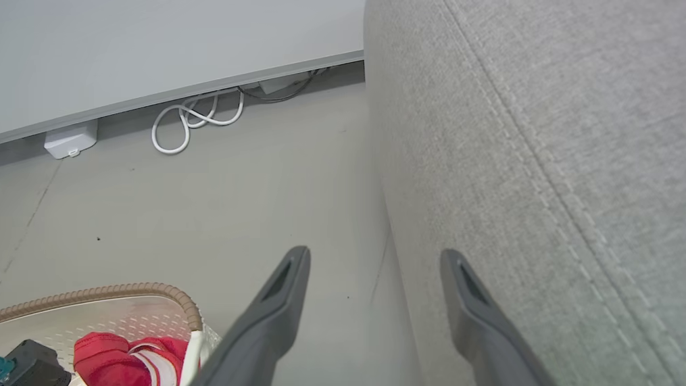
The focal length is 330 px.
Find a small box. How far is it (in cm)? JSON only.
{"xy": [71, 139], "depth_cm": 66.0}
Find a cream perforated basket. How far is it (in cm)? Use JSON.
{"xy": [138, 311], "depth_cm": 32.4}
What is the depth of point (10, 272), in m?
0.523
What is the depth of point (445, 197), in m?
0.153
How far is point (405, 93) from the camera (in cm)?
20.4
